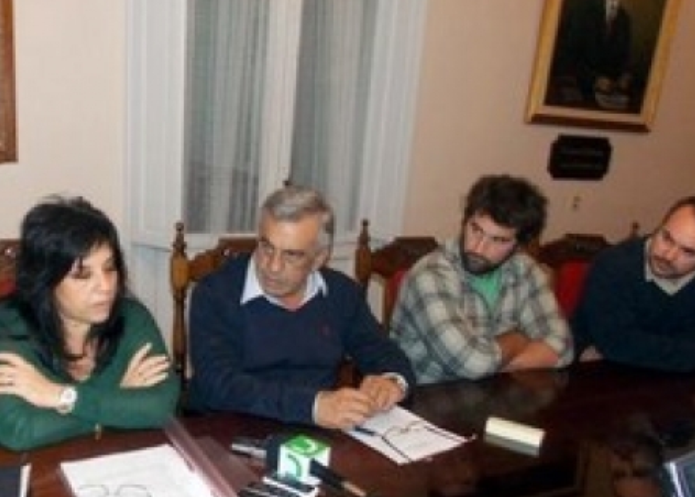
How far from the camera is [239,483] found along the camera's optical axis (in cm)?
100

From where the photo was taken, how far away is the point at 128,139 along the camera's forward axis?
2.45 m

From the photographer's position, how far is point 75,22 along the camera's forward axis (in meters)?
2.28

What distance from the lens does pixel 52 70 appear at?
2.28 m

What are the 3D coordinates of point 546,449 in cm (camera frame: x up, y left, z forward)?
(-36, -35, 123)

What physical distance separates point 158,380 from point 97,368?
145 mm

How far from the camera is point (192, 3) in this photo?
2.37 metres

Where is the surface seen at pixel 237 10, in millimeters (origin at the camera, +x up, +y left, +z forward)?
(877, 405, 2482)

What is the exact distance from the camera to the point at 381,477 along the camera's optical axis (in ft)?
3.55

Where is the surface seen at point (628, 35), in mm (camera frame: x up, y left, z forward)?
(1090, -1432, 3543)

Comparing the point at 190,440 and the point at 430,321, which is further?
the point at 430,321

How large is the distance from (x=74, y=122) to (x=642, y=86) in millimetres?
2930

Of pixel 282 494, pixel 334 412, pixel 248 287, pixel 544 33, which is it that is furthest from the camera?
pixel 544 33

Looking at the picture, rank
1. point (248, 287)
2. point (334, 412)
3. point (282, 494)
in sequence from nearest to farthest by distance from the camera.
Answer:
1. point (282, 494)
2. point (334, 412)
3. point (248, 287)

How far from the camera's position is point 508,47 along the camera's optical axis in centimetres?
325

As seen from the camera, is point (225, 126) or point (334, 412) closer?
point (334, 412)

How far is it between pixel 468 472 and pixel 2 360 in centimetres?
82

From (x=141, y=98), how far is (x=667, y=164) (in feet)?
10.3

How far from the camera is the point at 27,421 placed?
3.65 feet

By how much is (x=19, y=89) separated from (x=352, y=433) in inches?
68.8

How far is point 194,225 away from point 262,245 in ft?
3.91

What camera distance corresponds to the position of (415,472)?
1.10 meters

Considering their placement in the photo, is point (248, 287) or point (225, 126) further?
point (225, 126)
